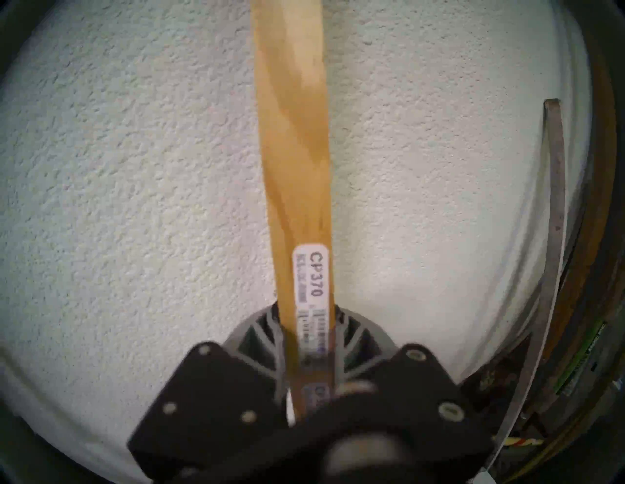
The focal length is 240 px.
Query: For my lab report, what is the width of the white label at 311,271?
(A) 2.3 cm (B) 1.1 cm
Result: B
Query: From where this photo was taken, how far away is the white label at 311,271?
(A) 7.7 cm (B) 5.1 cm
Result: A
